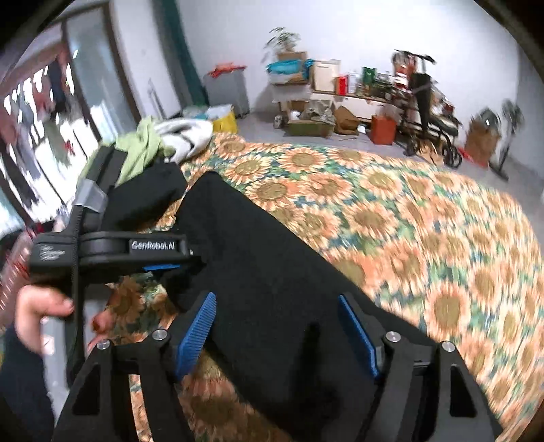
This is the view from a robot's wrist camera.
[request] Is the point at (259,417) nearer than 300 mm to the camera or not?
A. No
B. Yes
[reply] B.
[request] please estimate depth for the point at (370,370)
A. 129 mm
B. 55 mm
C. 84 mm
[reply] B.
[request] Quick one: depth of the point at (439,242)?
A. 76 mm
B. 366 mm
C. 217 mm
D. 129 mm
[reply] C.
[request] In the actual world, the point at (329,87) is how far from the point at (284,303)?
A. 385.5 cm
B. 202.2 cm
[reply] B.
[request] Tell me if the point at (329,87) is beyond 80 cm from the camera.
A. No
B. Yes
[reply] B.
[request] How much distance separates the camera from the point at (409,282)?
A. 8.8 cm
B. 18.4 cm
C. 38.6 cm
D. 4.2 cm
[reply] B.
